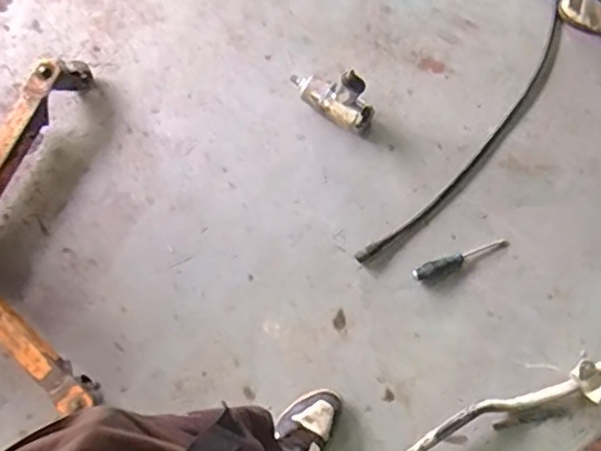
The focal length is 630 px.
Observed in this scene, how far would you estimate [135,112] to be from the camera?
1.43 metres

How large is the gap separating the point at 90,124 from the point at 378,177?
65.4 centimetres

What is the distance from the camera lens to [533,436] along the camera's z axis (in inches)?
48.21

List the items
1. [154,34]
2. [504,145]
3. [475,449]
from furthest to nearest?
[154,34] > [504,145] > [475,449]

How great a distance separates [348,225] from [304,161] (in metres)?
0.18

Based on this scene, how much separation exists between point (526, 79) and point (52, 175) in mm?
1076

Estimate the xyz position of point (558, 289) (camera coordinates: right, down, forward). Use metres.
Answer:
(0.561, 0.138, 1.328)

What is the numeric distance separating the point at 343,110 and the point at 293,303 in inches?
16.68

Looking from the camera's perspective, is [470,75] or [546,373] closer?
[546,373]

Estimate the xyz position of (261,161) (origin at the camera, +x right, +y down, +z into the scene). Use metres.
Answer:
(-0.085, -0.143, 1.419)

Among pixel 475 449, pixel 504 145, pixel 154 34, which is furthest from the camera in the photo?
pixel 154 34

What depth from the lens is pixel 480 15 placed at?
4.668 feet

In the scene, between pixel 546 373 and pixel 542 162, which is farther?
pixel 542 162

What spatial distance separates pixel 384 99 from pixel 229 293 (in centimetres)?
54.7

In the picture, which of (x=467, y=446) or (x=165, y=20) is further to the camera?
(x=165, y=20)

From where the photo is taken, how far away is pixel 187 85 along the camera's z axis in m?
1.46

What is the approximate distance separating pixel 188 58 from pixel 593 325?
1075mm

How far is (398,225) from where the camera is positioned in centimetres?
133.1

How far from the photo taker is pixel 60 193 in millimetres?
1435

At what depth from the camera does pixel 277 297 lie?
4.412 ft

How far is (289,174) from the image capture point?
1411mm

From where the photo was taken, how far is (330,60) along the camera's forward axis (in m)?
1.46

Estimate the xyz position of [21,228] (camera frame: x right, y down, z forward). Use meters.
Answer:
(-0.607, 0.006, 1.427)
